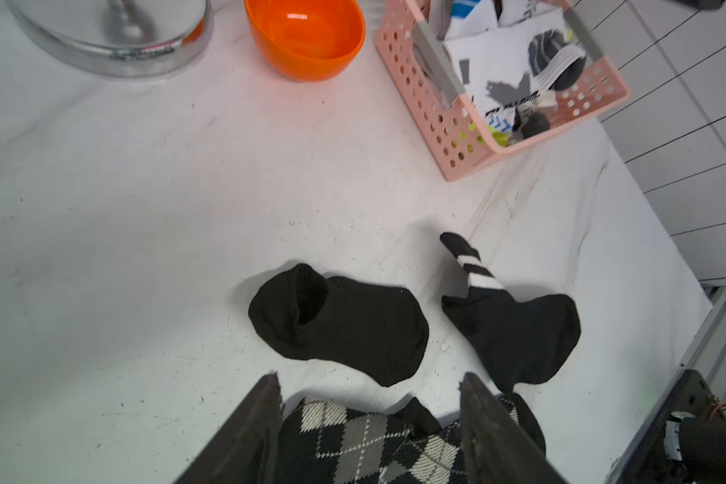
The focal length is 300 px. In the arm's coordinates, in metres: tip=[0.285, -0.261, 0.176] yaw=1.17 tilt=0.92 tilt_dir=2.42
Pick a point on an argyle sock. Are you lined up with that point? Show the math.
Argyle sock: at (361, 439)
Spot straight below the gripper: (280, 362)
Gap right in the picture ≈ 0.054 m
Gap up in the picture ≈ -0.046 m
Picture right, in the arm's axes = (cos(yaw), sin(yaw)) = (cos(1.17), sin(1.17)) = (0.390, 0.921)
Picture up, in the arm's axes = (-sin(yaw), cos(yaw)) = (-0.921, 0.390)
Move = gap right × picture right + gap up × picture up = 0.054 × (0.390, 0.921) + (-0.046) × (-0.921, 0.390) = (0.063, 0.032) m
Goal = tip + move = (0.285, -0.261) + (0.063, 0.032) = (0.348, -0.229) m
Distance to move = √(0.063² + 0.032²) = 0.071 m
Lined up (within 0.02 m)? 0.071 ≥ 0.02, so no
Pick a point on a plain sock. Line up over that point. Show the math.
Plain sock: at (343, 322)
Spot straight below the gripper: (280, 362)
Gap right in the picture ≈ 0.043 m
Gap up in the picture ≈ 0.026 m
Picture right, in the arm's axes = (cos(yaw), sin(yaw)) = (cos(1.17), sin(1.17)) = (0.390, 0.921)
Picture up, in the arm's axes = (-sin(yaw), cos(yaw)) = (-0.921, 0.390)
Move = gap right × picture right + gap up × picture up = 0.043 × (0.390, 0.921) + 0.026 × (-0.921, 0.390) = (-0.007, 0.050) m
Goal = tip + move = (0.285, -0.261) + (-0.007, 0.050) = (0.278, -0.211) m
Distance to move = √((-0.007)² + 0.050²) = 0.050 m
Lined up before moving (within 0.02 m)? 0.050 ≥ 0.02, so no
